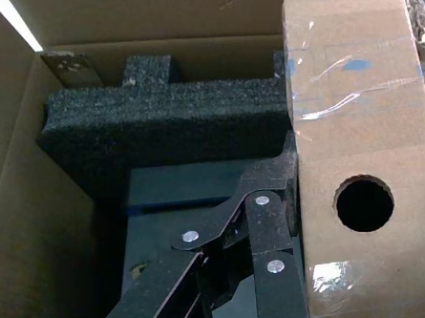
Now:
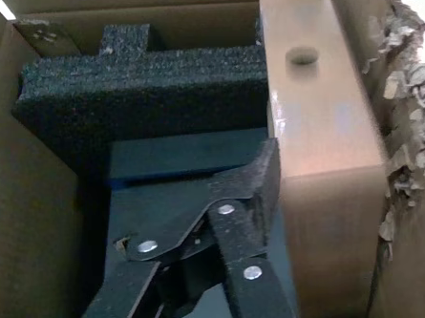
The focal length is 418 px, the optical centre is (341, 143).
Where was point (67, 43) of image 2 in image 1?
[90, 73]
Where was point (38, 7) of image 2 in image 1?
[65, 39]
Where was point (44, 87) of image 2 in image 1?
[69, 117]
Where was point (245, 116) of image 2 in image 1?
[262, 146]
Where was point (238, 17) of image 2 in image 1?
[258, 50]
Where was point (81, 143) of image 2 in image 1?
[101, 171]
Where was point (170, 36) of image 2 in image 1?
[191, 69]
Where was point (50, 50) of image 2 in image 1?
[73, 79]
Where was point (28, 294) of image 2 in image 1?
out of view
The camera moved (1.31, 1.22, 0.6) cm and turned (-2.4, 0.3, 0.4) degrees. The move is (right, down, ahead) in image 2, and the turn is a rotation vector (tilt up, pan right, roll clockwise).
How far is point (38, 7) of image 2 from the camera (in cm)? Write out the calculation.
Same point in image 1: (65, 39)
Lens distortion: too large to triangulate
Depth: about 36.8 cm
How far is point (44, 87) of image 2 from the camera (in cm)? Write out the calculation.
Same point in image 1: (69, 117)
Lens distortion: small
Without the rotation = (69, 117) rotated by (2.4, -0.3, -0.4) degrees = (65, 101)
Shift in x = 65 - 44 = 21 px
Pixels from centre = 65 - 341 = -276 px
Depth = (focal length * move right - pixels from centre * move ahead) / shift = (418 * 1.31 - (-276) * 0.6) / 21 = (547.58 - (-165.6)) / 21 = 713.18 / 21 = 34.0 cm
